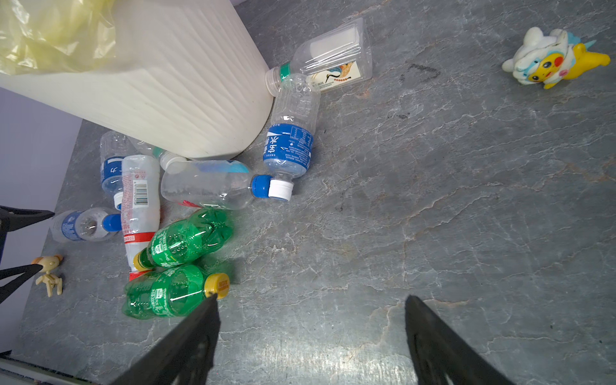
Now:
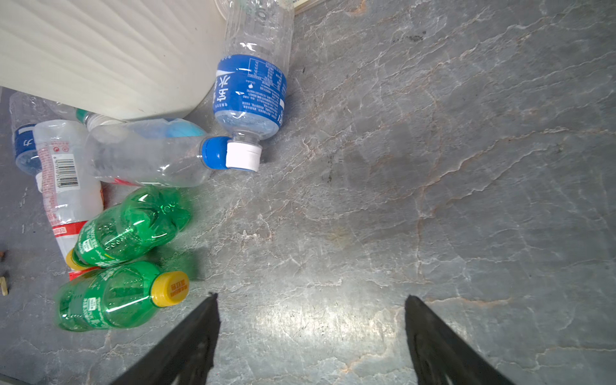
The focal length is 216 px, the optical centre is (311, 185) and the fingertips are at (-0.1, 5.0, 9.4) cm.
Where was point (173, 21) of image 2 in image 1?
[241, 99]
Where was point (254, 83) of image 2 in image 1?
[294, 142]
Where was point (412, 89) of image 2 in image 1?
[400, 150]
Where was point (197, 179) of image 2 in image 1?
[241, 204]
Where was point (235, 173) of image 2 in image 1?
[270, 201]
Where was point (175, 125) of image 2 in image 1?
[232, 165]
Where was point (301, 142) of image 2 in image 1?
[321, 181]
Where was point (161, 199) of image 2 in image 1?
[216, 217]
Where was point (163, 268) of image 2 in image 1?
[206, 272]
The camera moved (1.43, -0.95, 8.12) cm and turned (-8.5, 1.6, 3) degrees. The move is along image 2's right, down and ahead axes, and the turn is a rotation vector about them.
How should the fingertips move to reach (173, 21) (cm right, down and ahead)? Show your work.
Match in image 1: (241, 99)
Lens distortion: small
With the camera's turn undone = (241, 99) rotated by (8.5, -1.6, -3) degrees = (223, 63)
Shift in x = 223 − 173 = 50 px
Pixels from centre = 223 − 311 = -88 px
Depth = (focal length × move right − pixels from centre × move ahead) ÷ shift = (216 × 1.43 − (-88) × 8.12) ÷ 50 = (308.88 − (-714.56)) ÷ 50 = 1023.44 ÷ 50 = 20.5 cm
Right of the camera ≈ -13.2 cm
Down from the camera ≈ -14.6 cm
Offset = (right, down, depth) − fingertips = (-13.2, -14.6, 20.5) − (-0.1, 5.0, 9.4) = (-13.1, -19.6, 11.1) cm
Between the fingers? no
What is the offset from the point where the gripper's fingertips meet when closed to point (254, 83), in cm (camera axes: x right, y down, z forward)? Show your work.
Match in image 1: (294, 142)
Lens distortion: small
With the camera's turn undone = (294, 142) rotated by (8.5, -1.6, -3) degrees = (284, 108)
Shift in x = 284 − 254 = 30 px
Pixels from centre = 284 − 311 = -27 px
Depth = (focal length × move right − pixels from centre × move ahead) ÷ shift = (216 × 1.43 − (-27) × 8.12) ÷ 30 = (308.88 − (-219.24)) ÷ 30 = 528.12 ÷ 30 = 17.6 cm
Right of the camera ≈ -4.6 cm
Down from the camera ≈ -7.8 cm
Offset = (right, down, depth) − fingertips = (-4.6, -7.8, 17.6) − (-0.1, 5.0, 9.4) = (-4.5, -12.8, 8.2) cm
Between the fingers? no
